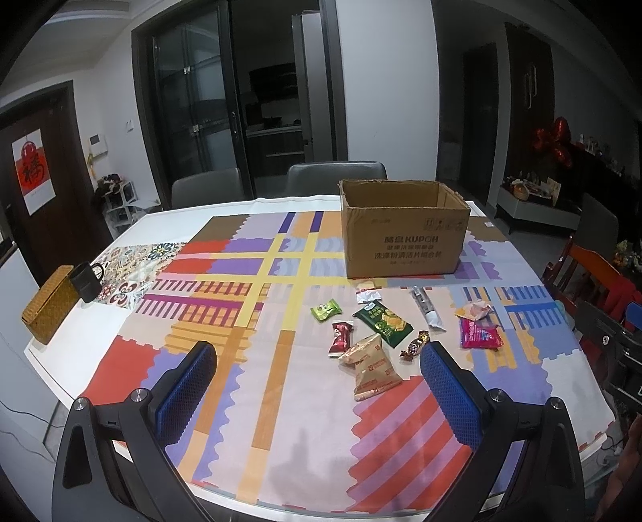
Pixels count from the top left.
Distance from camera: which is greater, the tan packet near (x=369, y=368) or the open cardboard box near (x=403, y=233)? The open cardboard box
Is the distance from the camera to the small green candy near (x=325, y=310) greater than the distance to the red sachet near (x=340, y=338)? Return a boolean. True
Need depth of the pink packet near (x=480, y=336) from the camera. 316 millimeters
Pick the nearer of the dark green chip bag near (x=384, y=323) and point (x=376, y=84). The dark green chip bag near (x=384, y=323)
